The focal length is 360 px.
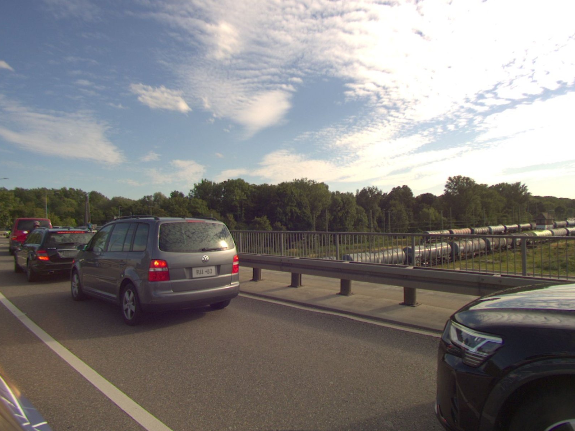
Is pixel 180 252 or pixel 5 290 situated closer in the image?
pixel 180 252

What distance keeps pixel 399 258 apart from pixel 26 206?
94.0m

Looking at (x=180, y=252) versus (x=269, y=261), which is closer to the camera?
(x=180, y=252)

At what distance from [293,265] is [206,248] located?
2434 mm

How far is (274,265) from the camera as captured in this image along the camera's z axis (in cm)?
785

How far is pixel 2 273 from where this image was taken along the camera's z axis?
11665 mm

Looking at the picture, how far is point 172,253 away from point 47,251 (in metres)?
6.22

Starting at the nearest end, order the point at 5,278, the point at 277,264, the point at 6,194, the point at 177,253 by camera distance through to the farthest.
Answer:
the point at 177,253, the point at 277,264, the point at 5,278, the point at 6,194

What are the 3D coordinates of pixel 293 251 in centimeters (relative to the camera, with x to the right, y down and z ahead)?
(18, 111, 1153)

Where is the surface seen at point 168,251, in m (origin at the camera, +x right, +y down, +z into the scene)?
(-1.70, 0.50, 5.15)

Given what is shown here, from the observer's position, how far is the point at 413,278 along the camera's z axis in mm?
55212

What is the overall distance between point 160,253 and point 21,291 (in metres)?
5.53

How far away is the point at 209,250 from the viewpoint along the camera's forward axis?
17.9 feet

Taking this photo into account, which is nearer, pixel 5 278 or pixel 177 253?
pixel 177 253

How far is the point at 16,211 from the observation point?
251 ft

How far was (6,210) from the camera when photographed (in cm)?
7465

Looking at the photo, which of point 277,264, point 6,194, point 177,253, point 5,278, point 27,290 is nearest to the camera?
point 177,253

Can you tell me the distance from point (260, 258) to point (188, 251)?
295 cm

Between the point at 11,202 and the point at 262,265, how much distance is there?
298ft

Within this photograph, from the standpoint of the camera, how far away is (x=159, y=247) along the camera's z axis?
5.17 m

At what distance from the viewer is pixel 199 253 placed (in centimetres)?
533

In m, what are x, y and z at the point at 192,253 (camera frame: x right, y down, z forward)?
(-1.44, 0.56, 5.47)

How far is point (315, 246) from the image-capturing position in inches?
432
